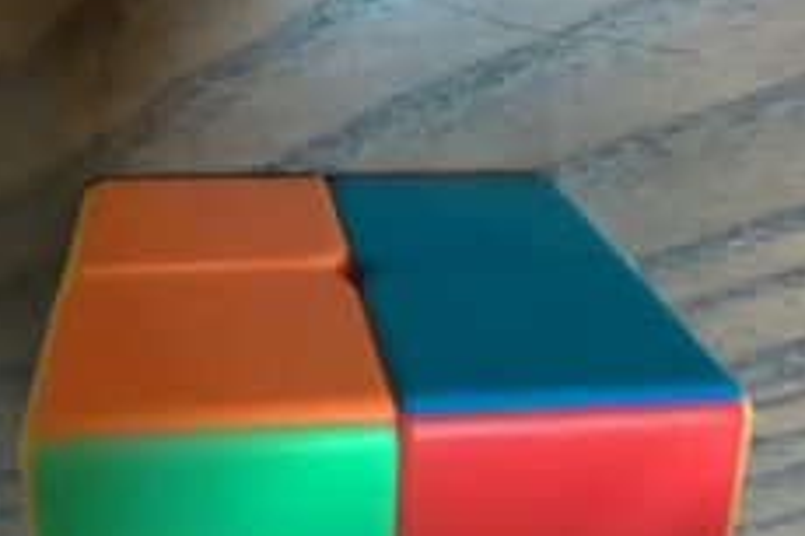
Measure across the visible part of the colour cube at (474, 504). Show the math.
Physical size ≈ 4.9 cm
Edges: (29, 504), (733, 504)
Size in pixels = 733 - 29 = 704 px
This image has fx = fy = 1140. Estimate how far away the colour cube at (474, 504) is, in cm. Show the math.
Depth = focal length · physical size / size in pixels = 1140 · 4.9 / 704 = 7.9 cm
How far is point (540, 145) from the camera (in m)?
0.12
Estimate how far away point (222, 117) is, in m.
0.12
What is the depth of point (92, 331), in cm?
8.7
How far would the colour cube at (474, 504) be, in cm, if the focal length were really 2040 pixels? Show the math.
Depth = focal length · physical size / size in pixels = 2040 · 4.9 / 704 = 14.2 cm
